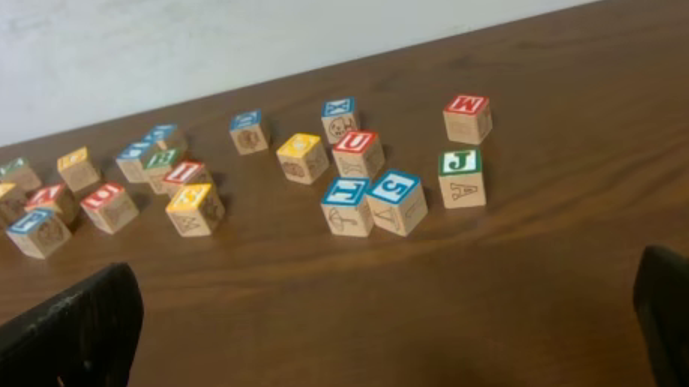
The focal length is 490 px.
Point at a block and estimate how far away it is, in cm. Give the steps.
Location: (397, 194)
Edges: (369, 191), (425, 212)
Size in the image = √((425 - 369)² + (212 - 191)²) = 60 px
Real size ≈ 4.3 cm
Depth = focal length × real size / size in the image = 490 × 4.3 / 60 = 35.1 cm
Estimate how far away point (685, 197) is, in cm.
31.2
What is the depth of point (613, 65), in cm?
46.8
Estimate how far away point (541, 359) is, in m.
0.25
